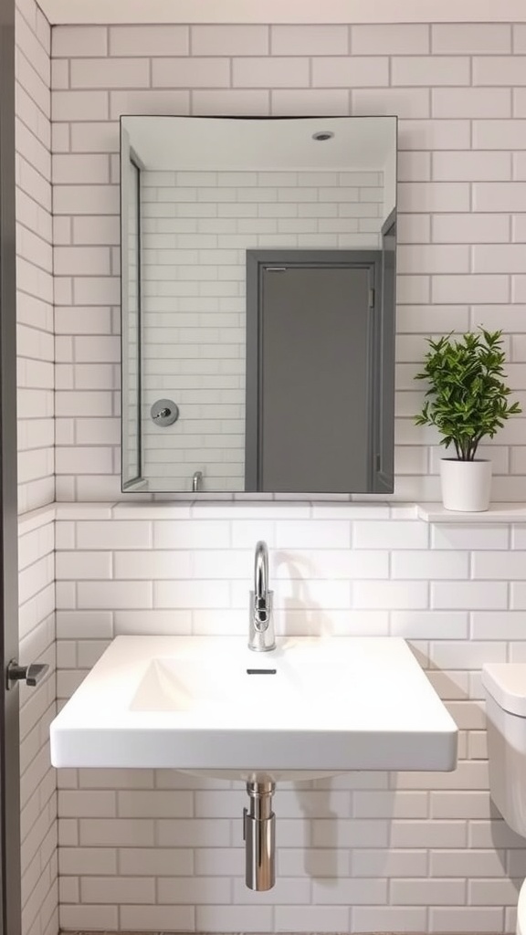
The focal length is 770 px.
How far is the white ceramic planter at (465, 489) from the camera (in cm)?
170.5
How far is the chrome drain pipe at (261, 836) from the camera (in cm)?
161.7
